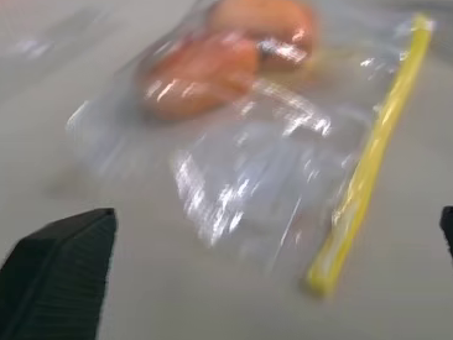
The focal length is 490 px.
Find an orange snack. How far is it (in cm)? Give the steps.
Position in the image: (209, 71)
Endpoints: (143, 96), (258, 50)
Apparent size = √((258 - 143)² + (96 - 50)²) = 124 px
Actual size ≈ 7.5 cm
Depth = focal length · actual size / apparent size = 490 · 7.5 / 124 = 29.6 cm
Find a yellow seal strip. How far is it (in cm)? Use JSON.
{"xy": [324, 271], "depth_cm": 19.1}
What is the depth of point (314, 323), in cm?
17.3
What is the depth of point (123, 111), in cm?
27.2
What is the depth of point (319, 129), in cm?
25.7
